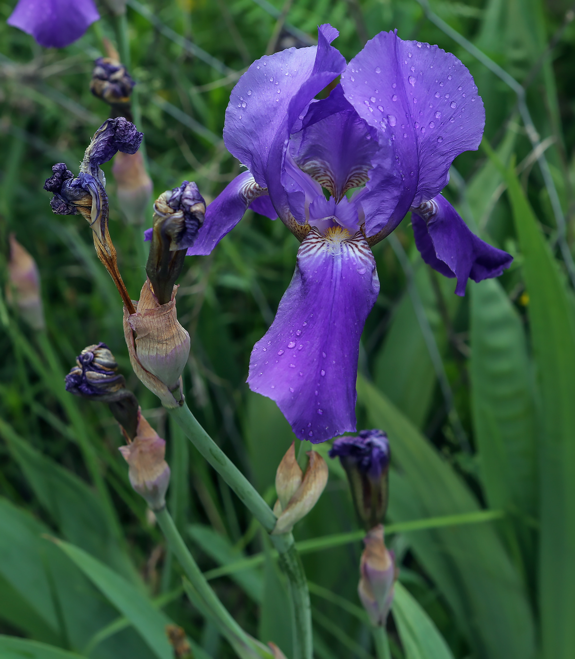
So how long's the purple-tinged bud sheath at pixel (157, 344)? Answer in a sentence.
I'd put the purple-tinged bud sheath at pixel (157, 344) at 3.5 centimeters.
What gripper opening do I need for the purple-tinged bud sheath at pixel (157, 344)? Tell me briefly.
1.7 centimeters wide.
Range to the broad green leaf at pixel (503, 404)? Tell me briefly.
Somewhere near 45.3 centimeters.
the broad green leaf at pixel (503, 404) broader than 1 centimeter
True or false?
true
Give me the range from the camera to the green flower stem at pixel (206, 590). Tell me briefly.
30.9 centimeters from the camera.
